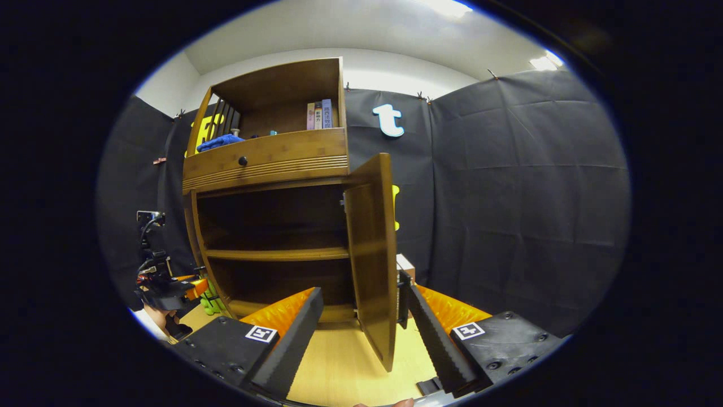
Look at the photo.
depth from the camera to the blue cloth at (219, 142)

39.6 centimeters.

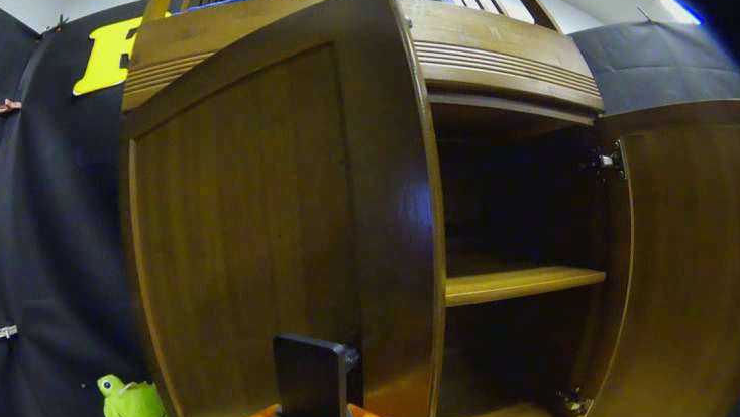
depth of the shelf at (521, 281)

34.6 centimeters.

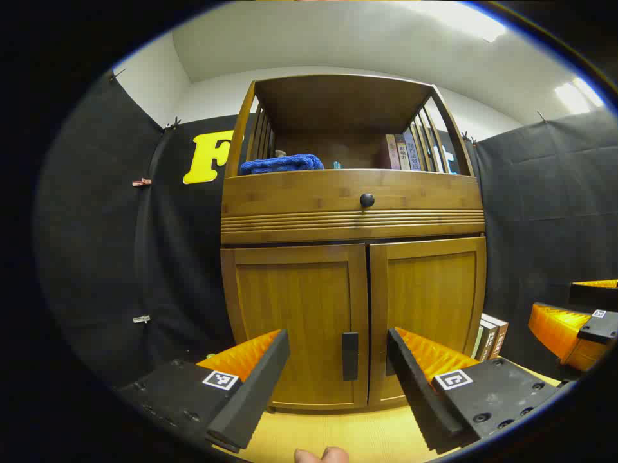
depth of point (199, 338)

79.6 centimeters.

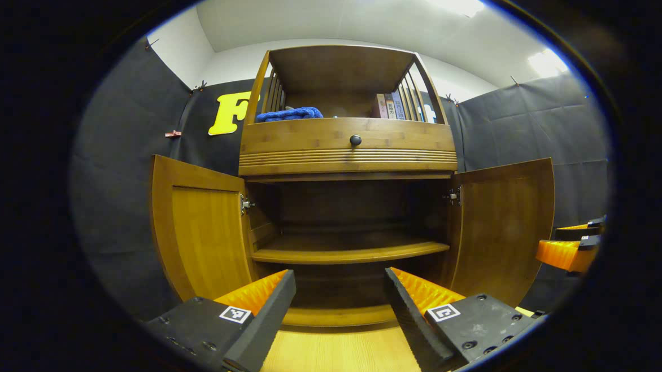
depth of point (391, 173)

41.5 centimeters.

